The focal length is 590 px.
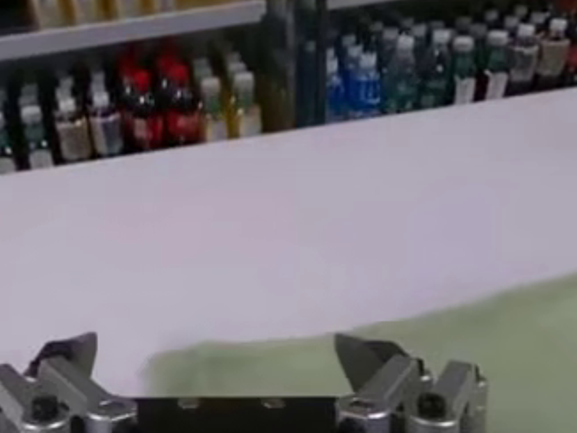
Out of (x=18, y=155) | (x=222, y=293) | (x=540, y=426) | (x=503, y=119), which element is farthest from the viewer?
(x=18, y=155)

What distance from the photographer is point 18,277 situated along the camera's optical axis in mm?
319

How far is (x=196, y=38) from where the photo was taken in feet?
4.231

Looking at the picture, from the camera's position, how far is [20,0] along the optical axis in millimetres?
971

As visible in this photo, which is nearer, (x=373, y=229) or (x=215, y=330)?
(x=215, y=330)

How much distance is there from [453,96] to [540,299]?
110.3 cm

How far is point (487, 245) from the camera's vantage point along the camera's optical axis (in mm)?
353

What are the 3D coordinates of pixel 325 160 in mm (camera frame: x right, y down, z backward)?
(25, -40, -429)

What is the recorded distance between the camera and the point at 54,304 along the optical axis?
304 millimetres

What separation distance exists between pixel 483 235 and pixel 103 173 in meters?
0.257

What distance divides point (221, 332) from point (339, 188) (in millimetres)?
148

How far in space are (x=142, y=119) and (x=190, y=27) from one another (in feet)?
0.672

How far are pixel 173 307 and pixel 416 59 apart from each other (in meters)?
1.108

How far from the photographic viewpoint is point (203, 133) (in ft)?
3.958

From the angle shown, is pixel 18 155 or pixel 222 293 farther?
pixel 18 155

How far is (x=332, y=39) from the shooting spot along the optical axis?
1369 millimetres

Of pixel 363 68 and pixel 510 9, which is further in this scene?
pixel 510 9

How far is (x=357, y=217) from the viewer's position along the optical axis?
0.374 meters

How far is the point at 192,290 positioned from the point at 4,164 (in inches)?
36.44

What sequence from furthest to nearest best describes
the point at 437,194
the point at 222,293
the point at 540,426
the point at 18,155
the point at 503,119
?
the point at 18,155 → the point at 503,119 → the point at 437,194 → the point at 222,293 → the point at 540,426

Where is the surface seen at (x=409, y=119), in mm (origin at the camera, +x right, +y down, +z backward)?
(92, -76, -478)

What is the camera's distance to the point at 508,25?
1388 mm

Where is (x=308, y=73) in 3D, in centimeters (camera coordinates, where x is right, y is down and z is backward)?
(3.3, -27.0, -111.6)
